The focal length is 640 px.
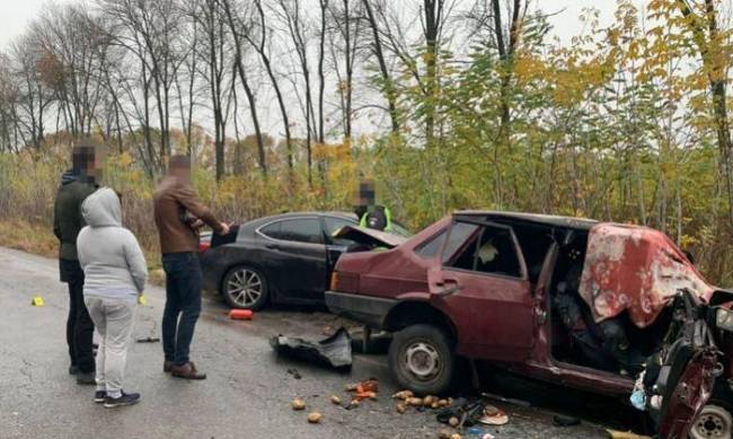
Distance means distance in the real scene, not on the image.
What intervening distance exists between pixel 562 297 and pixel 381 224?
2494 mm

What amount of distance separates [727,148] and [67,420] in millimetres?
7897

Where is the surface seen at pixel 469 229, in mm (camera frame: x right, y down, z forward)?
(881, 87, 5500)

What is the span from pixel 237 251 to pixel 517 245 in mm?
4787

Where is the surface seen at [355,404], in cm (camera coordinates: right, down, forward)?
(-9, 148, 516)

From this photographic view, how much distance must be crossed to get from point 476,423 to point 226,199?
1322 centimetres

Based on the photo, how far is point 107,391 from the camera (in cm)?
491

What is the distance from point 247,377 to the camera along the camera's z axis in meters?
5.80

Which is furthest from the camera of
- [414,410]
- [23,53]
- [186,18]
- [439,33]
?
[23,53]

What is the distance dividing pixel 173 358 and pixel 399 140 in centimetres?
648

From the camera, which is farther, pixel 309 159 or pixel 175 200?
pixel 309 159

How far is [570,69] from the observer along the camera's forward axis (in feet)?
28.0

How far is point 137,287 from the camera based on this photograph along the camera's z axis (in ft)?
16.2

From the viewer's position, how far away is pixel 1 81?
124 feet

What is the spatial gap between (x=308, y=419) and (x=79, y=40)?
121 ft

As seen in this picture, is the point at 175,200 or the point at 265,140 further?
the point at 265,140

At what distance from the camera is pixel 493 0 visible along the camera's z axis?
18891mm

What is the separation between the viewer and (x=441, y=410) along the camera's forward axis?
5.05 meters

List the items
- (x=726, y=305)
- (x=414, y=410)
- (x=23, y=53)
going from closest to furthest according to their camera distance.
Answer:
(x=726, y=305), (x=414, y=410), (x=23, y=53)

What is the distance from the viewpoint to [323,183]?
58.5 ft

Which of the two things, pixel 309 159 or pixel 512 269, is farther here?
pixel 309 159

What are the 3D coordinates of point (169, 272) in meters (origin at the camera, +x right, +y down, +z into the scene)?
(-1.66, 0.45, 5.45)

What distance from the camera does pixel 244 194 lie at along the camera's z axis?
55.6 feet
